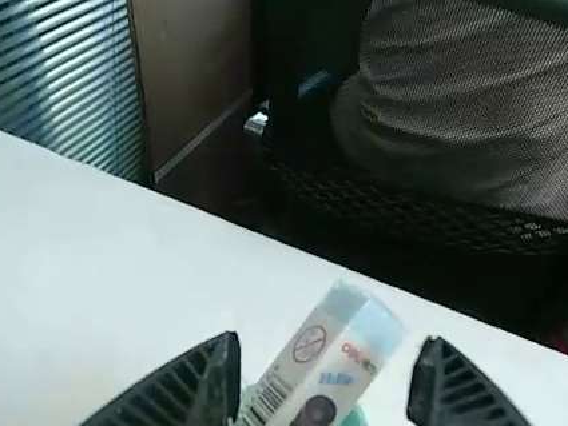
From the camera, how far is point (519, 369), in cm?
44.1 cm
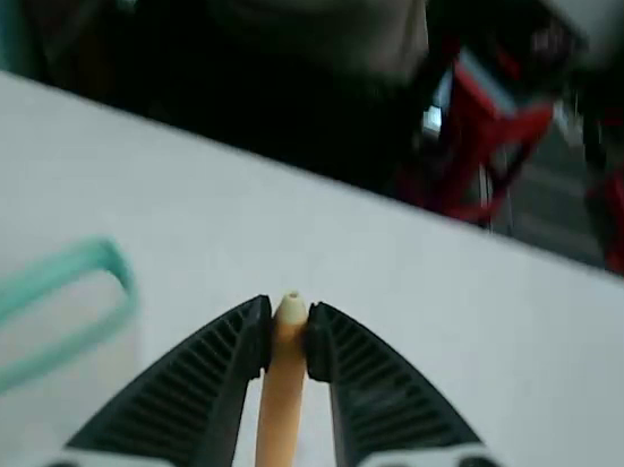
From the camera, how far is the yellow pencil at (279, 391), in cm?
14.4 cm
